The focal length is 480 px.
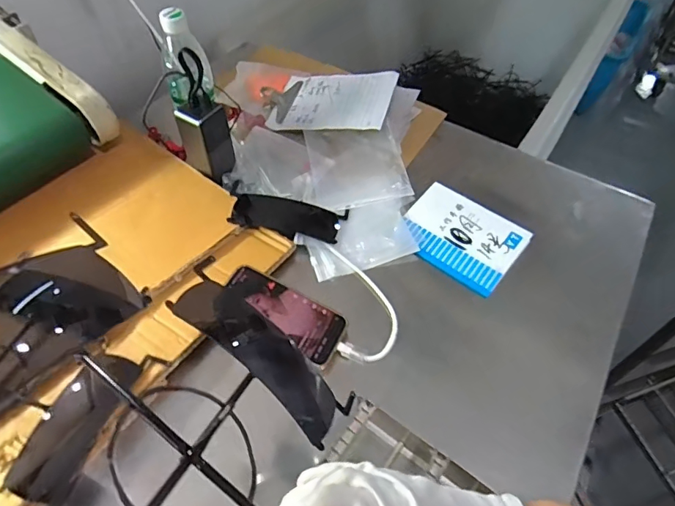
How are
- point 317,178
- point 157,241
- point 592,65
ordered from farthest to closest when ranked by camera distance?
point 592,65, point 317,178, point 157,241

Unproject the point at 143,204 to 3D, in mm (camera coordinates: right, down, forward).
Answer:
(-278, -70, 708)

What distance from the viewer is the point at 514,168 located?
2.627 ft

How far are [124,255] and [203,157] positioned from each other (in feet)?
0.592

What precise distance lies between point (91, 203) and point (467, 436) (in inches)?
23.79

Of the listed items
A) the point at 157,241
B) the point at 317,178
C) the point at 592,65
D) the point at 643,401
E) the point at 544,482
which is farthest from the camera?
the point at 592,65

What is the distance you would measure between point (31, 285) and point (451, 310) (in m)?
0.543

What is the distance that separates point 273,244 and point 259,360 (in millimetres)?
250

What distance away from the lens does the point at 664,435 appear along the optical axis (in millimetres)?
952

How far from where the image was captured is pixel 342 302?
2.108 feet

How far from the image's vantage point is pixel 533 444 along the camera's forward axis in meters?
0.540

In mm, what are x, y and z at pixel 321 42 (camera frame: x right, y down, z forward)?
(-51, -698, 1586)

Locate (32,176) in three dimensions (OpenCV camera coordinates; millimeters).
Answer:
(-430, -109, 706)

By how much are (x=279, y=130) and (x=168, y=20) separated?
8.81 inches

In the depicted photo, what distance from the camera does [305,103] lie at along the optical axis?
2.753 ft

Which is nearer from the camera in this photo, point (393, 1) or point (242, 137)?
point (242, 137)

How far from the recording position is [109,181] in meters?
0.735

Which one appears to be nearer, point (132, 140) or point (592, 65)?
point (132, 140)

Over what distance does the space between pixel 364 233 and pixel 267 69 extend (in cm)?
43.1

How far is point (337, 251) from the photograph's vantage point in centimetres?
68.3

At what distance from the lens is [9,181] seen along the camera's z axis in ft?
2.252

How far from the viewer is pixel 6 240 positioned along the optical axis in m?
0.667

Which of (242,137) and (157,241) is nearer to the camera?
(157,241)
